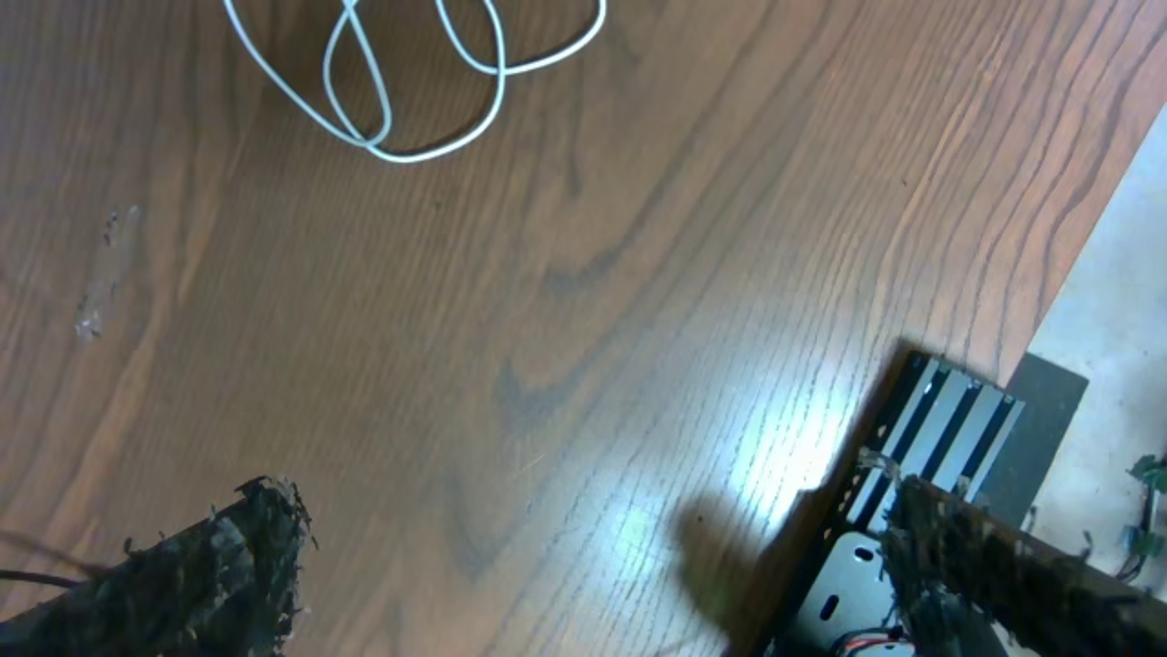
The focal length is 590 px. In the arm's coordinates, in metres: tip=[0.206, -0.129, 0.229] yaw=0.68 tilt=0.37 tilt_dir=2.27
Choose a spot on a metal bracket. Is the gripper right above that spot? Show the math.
Metal bracket: at (921, 455)
Spot straight below the gripper: (582, 360)
Gap right in the picture ≈ 0.190 m
Gap up in the picture ≈ -0.051 m
Picture right, in the arm's axes = (cos(yaw), sin(yaw)) = (cos(0.68), sin(0.68)) = (0.778, 0.629)
Picture up, in the arm's axes = (-sin(yaw), cos(yaw)) = (-0.629, 0.778)
Move = gap right × picture right + gap up × picture up = 0.190 × (0.778, 0.629) + (-0.051) × (-0.629, 0.778) = (0.180, 0.080) m
Goal = tip + move = (0.206, -0.129) + (0.180, 0.080) = (0.386, -0.049) m
Length of the move = √(0.180² + 0.080²) = 0.197 m
Lined up (within 0.02 m)? 0.197 ≥ 0.02, so no
